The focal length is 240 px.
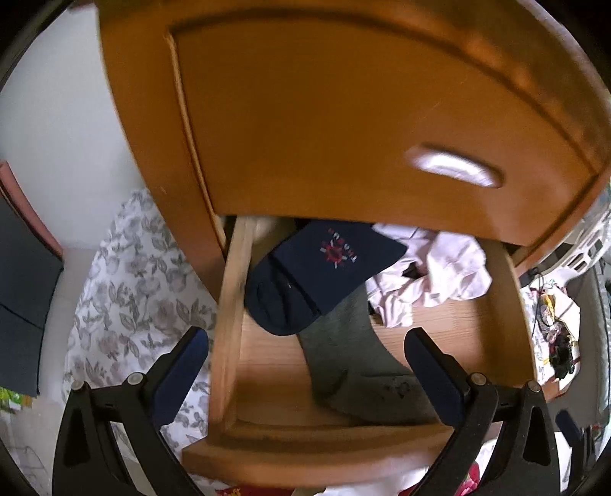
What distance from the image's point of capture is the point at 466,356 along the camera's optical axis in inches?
9.13

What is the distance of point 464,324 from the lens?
0.831 ft

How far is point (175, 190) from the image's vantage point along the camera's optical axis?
0.491 feet

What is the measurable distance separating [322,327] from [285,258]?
7.9 cm

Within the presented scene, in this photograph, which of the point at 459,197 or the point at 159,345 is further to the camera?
the point at 159,345

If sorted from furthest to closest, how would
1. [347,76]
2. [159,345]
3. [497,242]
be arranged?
[159,345], [497,242], [347,76]

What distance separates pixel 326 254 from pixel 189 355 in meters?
0.169

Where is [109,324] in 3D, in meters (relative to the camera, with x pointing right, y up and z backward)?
(-0.428, -0.136, -0.366)

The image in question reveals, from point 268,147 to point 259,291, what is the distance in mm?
151

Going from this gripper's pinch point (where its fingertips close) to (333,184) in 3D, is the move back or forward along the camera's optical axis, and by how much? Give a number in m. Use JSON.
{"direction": "forward", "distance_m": 0.026}

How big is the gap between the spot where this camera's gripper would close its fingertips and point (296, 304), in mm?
103

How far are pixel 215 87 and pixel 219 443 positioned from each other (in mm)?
220

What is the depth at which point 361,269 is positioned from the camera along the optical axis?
0.236m

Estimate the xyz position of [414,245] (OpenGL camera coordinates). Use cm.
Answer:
(12.5, 2.0, -24.6)

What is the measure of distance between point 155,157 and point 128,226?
1.746 ft

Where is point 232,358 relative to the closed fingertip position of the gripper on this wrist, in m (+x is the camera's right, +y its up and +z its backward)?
(-0.064, -0.050, -0.057)

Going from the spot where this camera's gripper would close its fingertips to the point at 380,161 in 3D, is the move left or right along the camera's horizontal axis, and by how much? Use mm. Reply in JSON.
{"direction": "right", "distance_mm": 49}

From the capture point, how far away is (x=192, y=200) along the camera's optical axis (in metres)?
0.159

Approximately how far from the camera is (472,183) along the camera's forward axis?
0.463 feet

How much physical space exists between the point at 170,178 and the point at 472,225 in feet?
0.863

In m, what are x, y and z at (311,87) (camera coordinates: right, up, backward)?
(0.003, 0.090, -0.096)

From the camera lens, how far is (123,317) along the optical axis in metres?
0.380

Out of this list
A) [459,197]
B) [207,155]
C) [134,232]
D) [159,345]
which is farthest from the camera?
[134,232]

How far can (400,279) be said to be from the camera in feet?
0.806

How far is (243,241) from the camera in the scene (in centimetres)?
22.7

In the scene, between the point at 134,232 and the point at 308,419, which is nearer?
the point at 308,419

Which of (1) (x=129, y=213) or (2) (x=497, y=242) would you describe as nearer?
(2) (x=497, y=242)
